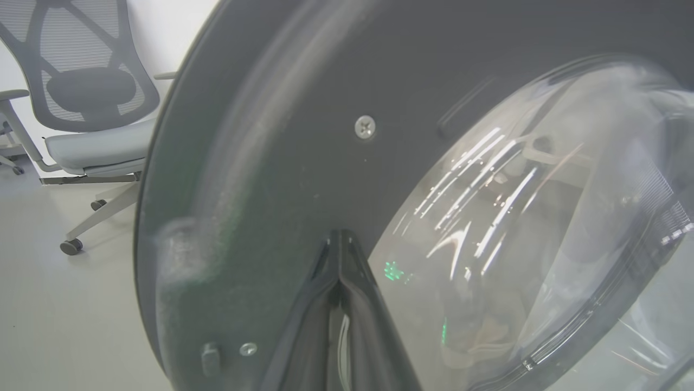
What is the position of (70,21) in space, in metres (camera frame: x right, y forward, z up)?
(-1.080, 0.980, 0.654)

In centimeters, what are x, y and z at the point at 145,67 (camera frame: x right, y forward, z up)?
(-89.0, 116.4, 53.8)

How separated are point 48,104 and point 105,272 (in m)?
0.664

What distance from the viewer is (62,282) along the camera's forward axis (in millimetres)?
880

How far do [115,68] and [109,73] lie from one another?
2.9 cm

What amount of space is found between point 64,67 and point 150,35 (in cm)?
34.9

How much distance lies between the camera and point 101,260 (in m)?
0.969

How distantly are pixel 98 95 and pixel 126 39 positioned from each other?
0.891 feet

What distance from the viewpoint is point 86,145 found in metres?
0.819

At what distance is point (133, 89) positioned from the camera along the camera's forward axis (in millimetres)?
1079

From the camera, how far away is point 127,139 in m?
0.878

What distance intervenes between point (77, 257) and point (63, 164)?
0.398 m

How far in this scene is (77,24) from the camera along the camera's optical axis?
3.261 feet

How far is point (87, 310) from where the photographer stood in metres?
0.779

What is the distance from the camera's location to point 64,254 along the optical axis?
977 millimetres

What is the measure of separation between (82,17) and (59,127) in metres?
0.458

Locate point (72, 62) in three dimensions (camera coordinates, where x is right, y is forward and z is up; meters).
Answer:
(-1.061, 0.987, 0.490)

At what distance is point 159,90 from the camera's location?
3.680ft
